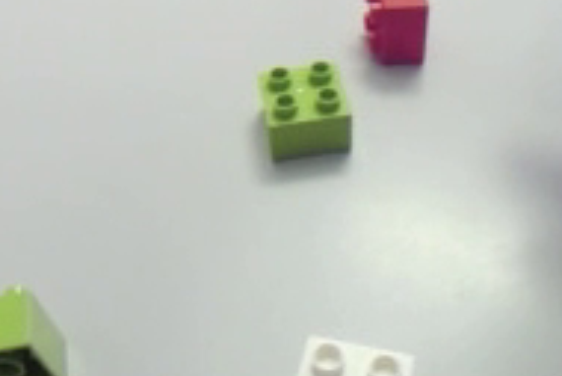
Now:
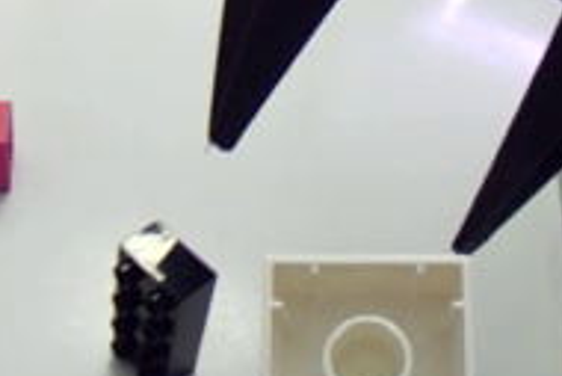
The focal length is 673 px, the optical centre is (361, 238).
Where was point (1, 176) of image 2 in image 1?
[416, 45]
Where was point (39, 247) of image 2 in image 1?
[476, 116]
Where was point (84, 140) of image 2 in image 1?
[484, 14]
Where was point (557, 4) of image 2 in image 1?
out of view
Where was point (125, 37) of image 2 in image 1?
out of view
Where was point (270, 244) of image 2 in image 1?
out of view
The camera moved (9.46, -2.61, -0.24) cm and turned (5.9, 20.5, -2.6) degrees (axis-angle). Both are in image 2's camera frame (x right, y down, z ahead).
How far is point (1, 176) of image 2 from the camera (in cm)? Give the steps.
Same point in image 1: (416, 45)
Lens distortion: too large to triangulate
Depth by eye ≈ 28.4 cm
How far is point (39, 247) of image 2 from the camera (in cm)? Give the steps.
Same point in image 1: (476, 116)
Lens distortion: too large to triangulate
Depth by eye ≈ 27.9 cm
